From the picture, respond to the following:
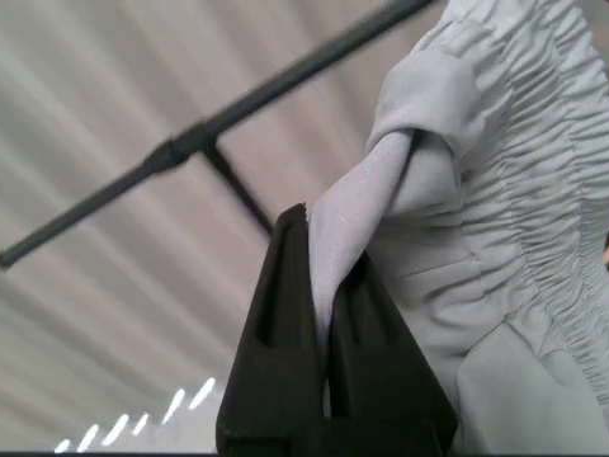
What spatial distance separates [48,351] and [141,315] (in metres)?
0.40

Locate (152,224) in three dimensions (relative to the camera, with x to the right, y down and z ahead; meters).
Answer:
(-0.486, -0.013, 1.275)

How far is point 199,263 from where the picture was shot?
4.541 ft

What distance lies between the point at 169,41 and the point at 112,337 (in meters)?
1.08

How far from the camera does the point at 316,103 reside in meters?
1.15

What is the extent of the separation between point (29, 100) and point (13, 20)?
190 millimetres

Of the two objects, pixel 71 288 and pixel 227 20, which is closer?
pixel 227 20

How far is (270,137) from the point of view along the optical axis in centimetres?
119.0

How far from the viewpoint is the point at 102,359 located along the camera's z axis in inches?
60.55

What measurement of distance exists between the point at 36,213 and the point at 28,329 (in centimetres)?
50.0

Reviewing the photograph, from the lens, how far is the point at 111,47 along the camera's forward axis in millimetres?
971

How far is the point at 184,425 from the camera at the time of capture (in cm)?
170.9

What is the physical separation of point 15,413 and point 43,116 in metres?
1.37

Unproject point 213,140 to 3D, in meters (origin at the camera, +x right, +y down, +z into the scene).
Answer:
(-0.098, -0.095, 0.436)

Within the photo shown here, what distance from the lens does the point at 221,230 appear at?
1.32m

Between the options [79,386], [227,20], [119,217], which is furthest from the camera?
[79,386]

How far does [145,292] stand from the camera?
1.40 meters

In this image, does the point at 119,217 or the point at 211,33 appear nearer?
the point at 211,33

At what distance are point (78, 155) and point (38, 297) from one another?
1.860 ft

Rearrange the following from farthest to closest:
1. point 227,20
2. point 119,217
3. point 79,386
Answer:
point 79,386
point 119,217
point 227,20

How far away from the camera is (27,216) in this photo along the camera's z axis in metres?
1.16

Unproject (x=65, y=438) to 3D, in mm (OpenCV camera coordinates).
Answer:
(-1103, 971, 1783)

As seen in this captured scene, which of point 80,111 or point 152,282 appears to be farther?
point 152,282
